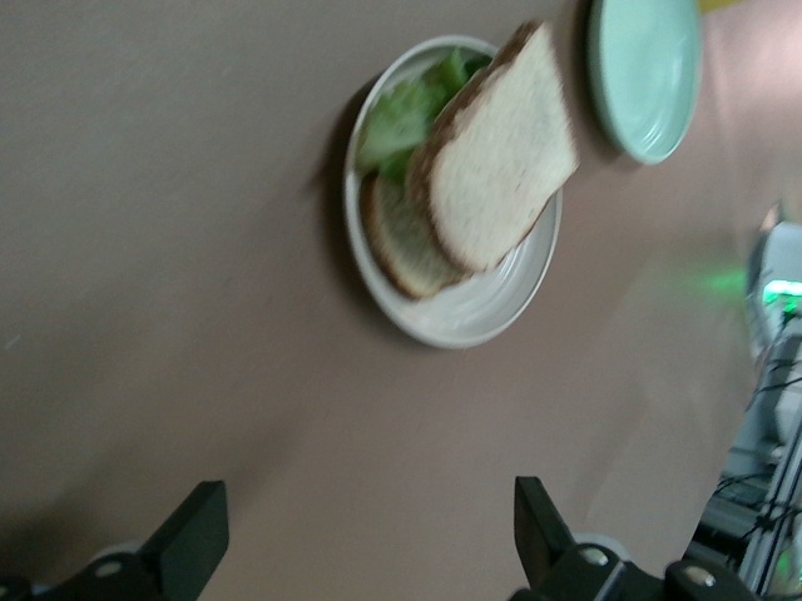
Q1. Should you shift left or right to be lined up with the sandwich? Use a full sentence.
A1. To line up with the sandwich, the gripper must shift right.

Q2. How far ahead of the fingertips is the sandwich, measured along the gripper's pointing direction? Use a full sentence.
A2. The forward offset of the sandwich from the gripper's fingertips along the gripper's axis is 11.5 centimeters.

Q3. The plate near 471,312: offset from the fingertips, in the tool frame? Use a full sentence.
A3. Move the gripper 6.0 centimeters right, 3.9 centimeters up and 20.7 centimeters forward.

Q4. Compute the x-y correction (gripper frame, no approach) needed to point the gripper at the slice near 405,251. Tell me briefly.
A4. Move 1.0 centimeters right and 8.4 centimeters up.

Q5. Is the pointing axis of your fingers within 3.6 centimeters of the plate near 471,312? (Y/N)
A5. N

